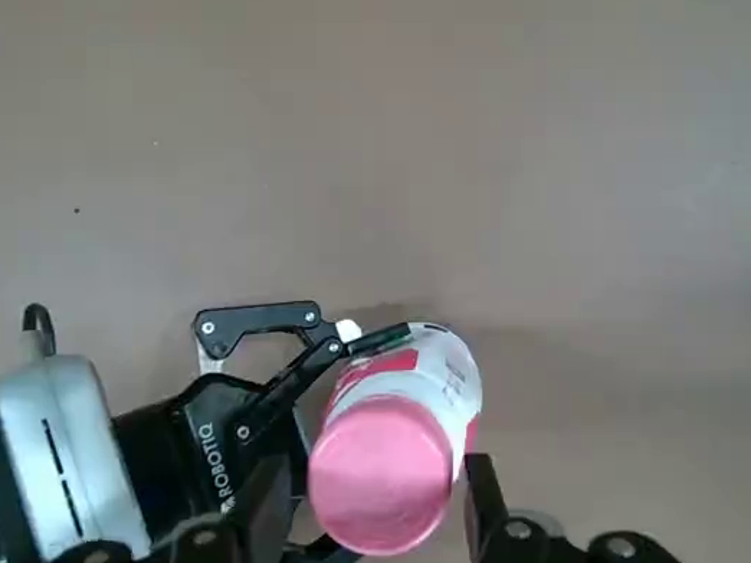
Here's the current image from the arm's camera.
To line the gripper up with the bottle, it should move 0.5 centimetres to the right and 1.5 centimetres up.
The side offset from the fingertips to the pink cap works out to 0.1 centimetres to the right.
